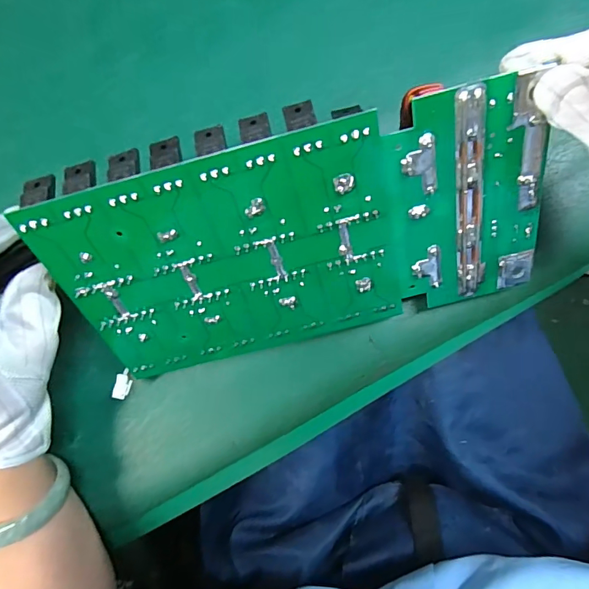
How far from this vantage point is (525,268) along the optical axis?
10.21 inches

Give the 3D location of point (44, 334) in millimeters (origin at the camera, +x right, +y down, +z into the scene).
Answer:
(-144, 23, 257)

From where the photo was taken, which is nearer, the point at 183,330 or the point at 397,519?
the point at 183,330

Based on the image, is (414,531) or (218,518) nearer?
(414,531)

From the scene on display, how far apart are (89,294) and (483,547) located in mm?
355

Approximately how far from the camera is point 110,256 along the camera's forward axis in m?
0.24

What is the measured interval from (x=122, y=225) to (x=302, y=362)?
0.15 metres

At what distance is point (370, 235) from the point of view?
0.24 meters

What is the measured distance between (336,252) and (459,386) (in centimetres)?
19.7

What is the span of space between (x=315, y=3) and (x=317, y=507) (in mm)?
398

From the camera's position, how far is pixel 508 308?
0.983 ft

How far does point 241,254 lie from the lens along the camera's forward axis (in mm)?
241

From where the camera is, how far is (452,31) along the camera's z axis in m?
0.30

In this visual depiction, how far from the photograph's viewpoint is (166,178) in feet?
0.70

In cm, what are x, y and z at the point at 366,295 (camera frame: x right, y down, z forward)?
(4.5, 0.1, 26.5)

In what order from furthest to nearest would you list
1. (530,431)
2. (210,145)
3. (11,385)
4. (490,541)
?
1. (530,431)
2. (490,541)
3. (11,385)
4. (210,145)

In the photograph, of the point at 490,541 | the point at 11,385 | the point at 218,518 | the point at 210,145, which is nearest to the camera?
the point at 210,145

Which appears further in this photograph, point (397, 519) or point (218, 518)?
point (218, 518)

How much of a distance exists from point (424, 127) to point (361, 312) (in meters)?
0.12

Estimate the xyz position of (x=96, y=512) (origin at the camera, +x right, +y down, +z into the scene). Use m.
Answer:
(-0.143, 0.158, 0.316)

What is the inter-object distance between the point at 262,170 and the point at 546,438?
1.178ft

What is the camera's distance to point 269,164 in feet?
0.69

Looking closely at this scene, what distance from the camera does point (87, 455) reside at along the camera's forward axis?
31.9 cm
